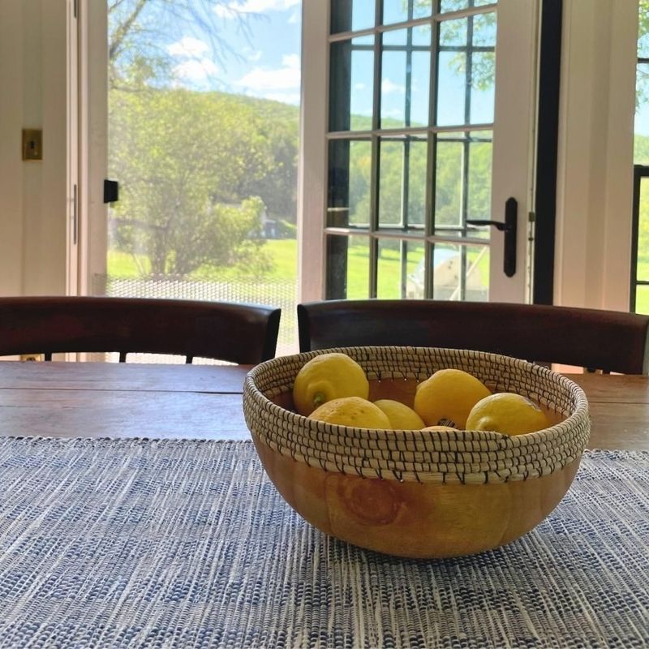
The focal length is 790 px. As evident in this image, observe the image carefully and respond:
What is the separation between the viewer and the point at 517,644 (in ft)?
1.45

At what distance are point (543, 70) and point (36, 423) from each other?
69.2 inches

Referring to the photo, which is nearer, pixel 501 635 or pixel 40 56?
pixel 501 635

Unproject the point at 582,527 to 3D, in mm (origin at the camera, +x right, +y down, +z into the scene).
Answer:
(197, 155, 606)

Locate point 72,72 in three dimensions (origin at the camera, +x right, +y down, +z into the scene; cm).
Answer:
(-80, -80, 252)

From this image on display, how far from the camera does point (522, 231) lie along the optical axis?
85.4 inches

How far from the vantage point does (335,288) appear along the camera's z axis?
2709 millimetres

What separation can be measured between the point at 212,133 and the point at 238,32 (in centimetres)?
42

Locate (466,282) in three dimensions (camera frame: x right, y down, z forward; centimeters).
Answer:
(42, -12, 237)

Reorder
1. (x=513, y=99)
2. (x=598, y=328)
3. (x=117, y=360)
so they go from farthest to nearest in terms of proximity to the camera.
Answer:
(x=117, y=360) > (x=513, y=99) > (x=598, y=328)

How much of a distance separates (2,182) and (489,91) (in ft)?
4.92

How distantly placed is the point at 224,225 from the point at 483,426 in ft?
9.35

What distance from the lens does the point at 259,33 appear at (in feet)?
10.6

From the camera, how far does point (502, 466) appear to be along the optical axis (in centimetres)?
48

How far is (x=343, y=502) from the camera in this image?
499 millimetres

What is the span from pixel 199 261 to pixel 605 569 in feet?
9.37

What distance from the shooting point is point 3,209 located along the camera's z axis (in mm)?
2473

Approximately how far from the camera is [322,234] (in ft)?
8.82

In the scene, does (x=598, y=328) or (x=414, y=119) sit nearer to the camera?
(x=598, y=328)

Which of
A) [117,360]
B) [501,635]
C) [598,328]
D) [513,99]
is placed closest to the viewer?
[501,635]

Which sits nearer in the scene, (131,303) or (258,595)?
(258,595)

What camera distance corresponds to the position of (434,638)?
17.5 inches

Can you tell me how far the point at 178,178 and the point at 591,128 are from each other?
1693 mm
